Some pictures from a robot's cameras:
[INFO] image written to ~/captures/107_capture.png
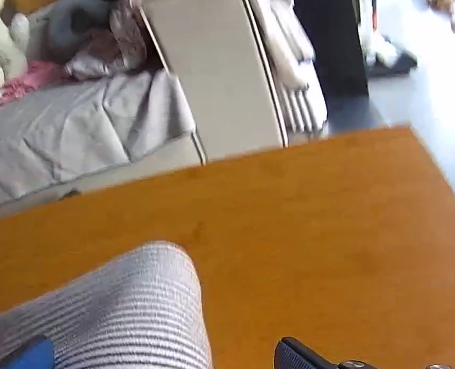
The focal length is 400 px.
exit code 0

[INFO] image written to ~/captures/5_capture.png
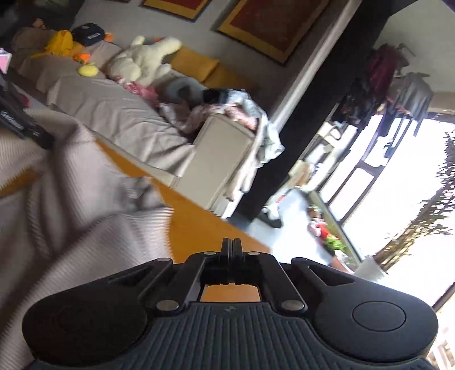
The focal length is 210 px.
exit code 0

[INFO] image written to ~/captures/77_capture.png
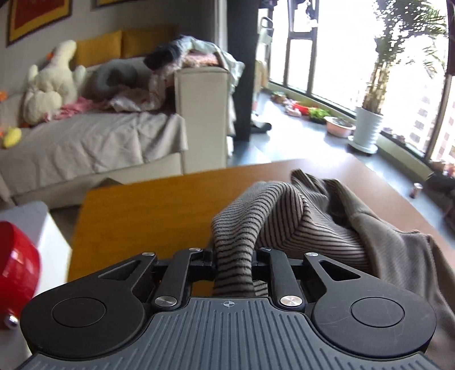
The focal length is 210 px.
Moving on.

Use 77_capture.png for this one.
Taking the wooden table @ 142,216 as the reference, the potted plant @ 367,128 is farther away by 132 centimeters.
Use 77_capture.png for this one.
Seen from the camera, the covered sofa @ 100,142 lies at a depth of 81 centimeters.
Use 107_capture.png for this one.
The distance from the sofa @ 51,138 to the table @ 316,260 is 97 centimeters.
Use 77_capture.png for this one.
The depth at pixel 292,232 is 17 centimeters.
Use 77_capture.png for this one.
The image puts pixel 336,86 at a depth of 233 centimeters.
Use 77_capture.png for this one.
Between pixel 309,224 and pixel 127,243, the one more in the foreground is pixel 309,224.
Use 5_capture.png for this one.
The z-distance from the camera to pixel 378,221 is 215 centimeters.
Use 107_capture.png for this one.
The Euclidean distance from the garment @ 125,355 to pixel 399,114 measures 152 centimeters.
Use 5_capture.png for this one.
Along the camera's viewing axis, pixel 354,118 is 235 centimeters out.
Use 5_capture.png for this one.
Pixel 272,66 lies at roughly 157 centimeters from the camera.
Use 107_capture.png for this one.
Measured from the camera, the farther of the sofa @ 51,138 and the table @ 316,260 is the sofa.
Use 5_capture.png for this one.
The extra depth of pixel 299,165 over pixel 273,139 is 57 centimeters.
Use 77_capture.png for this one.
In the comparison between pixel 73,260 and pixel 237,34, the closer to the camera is pixel 73,260.
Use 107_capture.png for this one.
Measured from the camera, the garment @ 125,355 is 12 centimeters away.
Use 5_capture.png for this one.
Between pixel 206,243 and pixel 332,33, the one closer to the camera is pixel 206,243.
